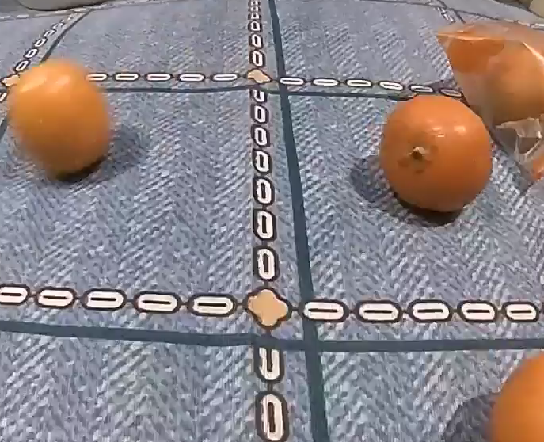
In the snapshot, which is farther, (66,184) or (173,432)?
(66,184)

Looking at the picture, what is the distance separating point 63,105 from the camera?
155 mm

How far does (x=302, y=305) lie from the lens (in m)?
0.137

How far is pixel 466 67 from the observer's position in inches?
7.75

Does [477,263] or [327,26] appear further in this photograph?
[327,26]

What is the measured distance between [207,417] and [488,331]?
0.085 metres

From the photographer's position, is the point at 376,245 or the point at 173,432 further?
the point at 376,245

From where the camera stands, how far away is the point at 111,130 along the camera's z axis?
19.4 cm

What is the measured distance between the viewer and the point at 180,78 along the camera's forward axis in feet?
0.735

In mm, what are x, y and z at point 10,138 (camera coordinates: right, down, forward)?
(-112, -40, 189)

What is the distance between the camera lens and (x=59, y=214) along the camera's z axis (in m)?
0.160

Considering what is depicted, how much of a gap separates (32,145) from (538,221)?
0.617 feet

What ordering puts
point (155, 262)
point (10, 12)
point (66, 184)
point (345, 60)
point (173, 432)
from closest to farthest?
point (173, 432) → point (155, 262) → point (66, 184) → point (345, 60) → point (10, 12)

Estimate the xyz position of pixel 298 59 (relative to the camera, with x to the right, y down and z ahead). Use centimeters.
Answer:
(1.4, -8.3, 24.0)

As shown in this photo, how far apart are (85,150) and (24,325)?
0.068 meters

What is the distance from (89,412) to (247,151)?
0.111 m

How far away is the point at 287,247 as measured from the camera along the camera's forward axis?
0.500ft

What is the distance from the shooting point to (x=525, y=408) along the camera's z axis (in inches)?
3.48

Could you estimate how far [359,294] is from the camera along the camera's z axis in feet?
0.462

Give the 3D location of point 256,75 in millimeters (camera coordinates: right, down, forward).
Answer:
(-7, -70, 228)

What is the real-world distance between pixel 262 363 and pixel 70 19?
0.923 ft

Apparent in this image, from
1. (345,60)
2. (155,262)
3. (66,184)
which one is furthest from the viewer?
(345,60)
